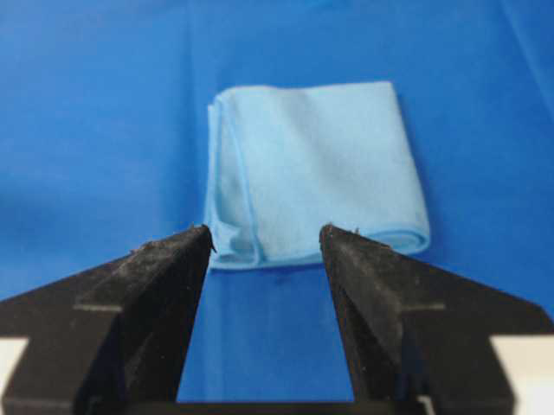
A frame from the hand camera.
1. What's the camera's distance to the spot at x=194, y=291 (centimeters)? Just the number.
13.6
2. Camera-to-spot at x=132, y=28 range (centimeters)? Just the number.
53.3
3. Which is nearer in depth, the spot at x=445, y=394 or the spot at x=433, y=176?
spot at x=445, y=394
4. Find the distance between the spot at x=502, y=273 and the camera. Measure in centimeters. Just the number.
36.7
